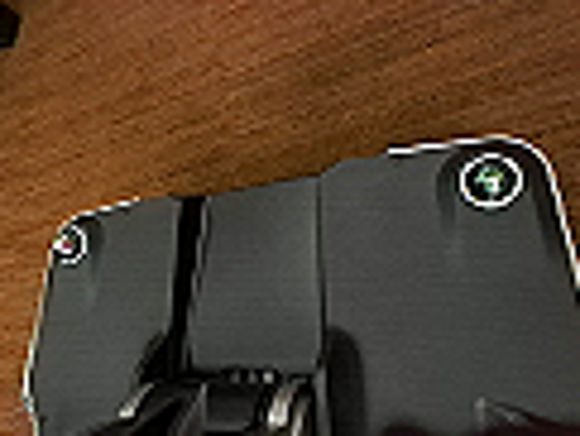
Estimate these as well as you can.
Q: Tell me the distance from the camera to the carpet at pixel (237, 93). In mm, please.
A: 853 millimeters
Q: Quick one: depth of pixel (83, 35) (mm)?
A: 1045 millimeters
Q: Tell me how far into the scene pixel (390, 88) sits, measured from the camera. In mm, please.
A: 724 millimeters
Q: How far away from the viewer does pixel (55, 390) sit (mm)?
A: 553 millimeters
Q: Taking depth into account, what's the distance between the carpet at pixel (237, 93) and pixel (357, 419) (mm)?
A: 648 millimeters
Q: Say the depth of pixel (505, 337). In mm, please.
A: 395 millimeters
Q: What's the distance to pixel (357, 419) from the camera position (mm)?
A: 401 millimeters
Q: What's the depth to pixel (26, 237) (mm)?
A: 988 millimeters
